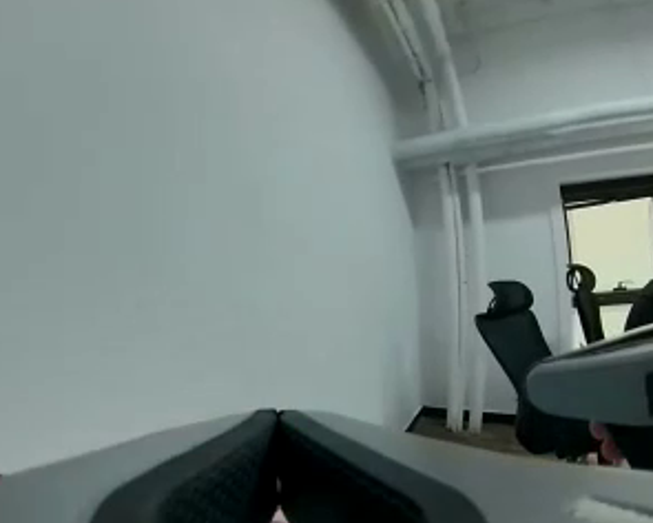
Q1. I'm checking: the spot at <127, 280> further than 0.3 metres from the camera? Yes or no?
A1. yes

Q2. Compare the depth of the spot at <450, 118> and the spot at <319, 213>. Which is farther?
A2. the spot at <450, 118>

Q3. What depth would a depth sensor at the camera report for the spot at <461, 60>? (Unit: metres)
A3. approx. 2.4 metres

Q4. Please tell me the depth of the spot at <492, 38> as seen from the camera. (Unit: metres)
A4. approx. 2.3 metres

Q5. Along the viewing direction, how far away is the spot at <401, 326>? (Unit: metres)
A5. approx. 2.2 metres

